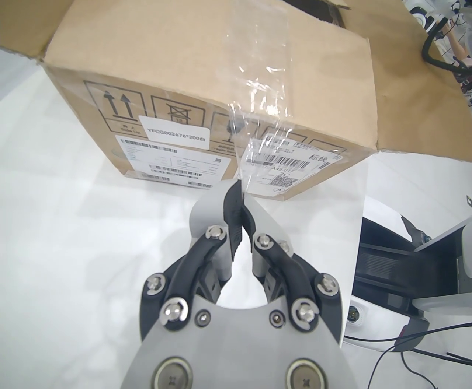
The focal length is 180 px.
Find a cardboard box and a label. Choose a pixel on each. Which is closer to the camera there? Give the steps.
Cardboard box: pixel (167, 62), depth ≈ 10.2 cm
Label: pixel (159, 130), depth ≈ 13.5 cm
Depths: 10.2 < 13.5
Closer to the camera: cardboard box
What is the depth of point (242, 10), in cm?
13.2
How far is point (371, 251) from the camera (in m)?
0.726
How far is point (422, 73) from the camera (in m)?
0.152
